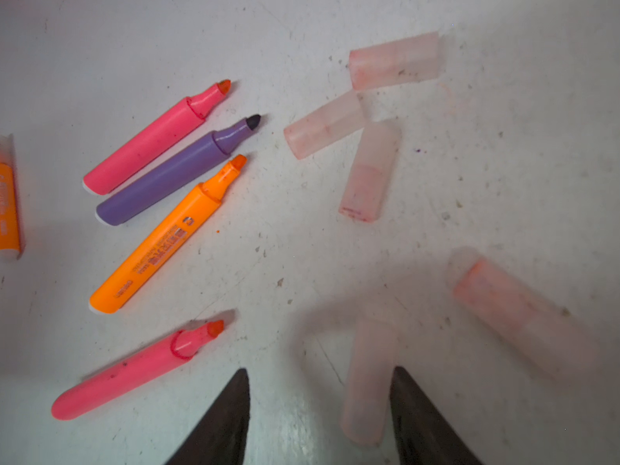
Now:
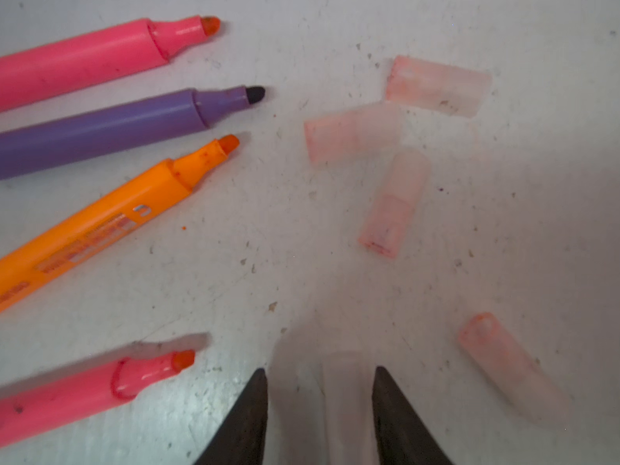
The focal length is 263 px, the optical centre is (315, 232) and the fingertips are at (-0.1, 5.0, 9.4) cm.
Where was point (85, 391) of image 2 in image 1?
[157, 353]
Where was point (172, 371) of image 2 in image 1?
[209, 337]
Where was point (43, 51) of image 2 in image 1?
[137, 138]
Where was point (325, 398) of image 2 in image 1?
[328, 360]
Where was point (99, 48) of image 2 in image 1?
[163, 125]
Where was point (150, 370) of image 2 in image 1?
[196, 337]
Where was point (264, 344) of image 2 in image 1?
[276, 315]
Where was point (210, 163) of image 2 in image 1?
[227, 179]
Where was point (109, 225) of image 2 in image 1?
[170, 235]
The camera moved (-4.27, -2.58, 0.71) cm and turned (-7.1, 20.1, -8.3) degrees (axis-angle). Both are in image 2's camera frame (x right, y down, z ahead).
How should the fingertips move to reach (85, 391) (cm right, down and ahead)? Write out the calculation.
In image 1: (157, 353)
Lens distortion: small
Corrected for the turn = (157, 353) rotated by (7.1, -20.1, 8.3) degrees = (-17, 313)
Shift in x = -17 - 85 = -102 px
Pixels from centre = -17 - 315 = -332 px
Depth = (focal length * move right - pixels from centre * move ahead) / shift = (263 * (-4.27) - (-332) * 0.71) / (-102) = (-1123.01 - (-235.72)) / (-102) = -887.29 / (-102) = 8.7 cm
Right of the camera ≈ -7.6 cm
Down from the camera ≈ 4.9 cm
Offset = (right, down, depth) - fingertips = (-7.6, 4.9, 8.7) - (-0.1, 5.0, 9.4) = (-7.5, -0.1, -0.7) cm
If I closed now, would that point be between the fingertips? no
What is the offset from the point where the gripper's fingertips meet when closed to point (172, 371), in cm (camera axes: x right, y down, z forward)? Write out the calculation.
In image 1: (209, 337)
Lens distortion: small
Corrected for the turn = (209, 337) rotated by (7.1, -20.1, 8.3) degrees = (70, 295)
Shift in x = 70 - 172 = -102 px
Pixels from centre = 70 - 315 = -245 px
Depth = (focal length * move right - pixels from centre * move ahead) / shift = (263 * (-4.27) - (-245) * 0.71) / (-102) = (-1123.01 - (-173.95)) / (-102) = -949.06 / (-102) = 9.3 cm
Right of the camera ≈ -5.0 cm
Down from the camera ≈ 4.6 cm
Offset = (right, down, depth) - fingertips = (-5.0, 4.6, 9.3) - (-0.1, 5.0, 9.4) = (-4.9, -0.4, -0.1) cm
If I closed now, would that point be between the fingertips? maybe
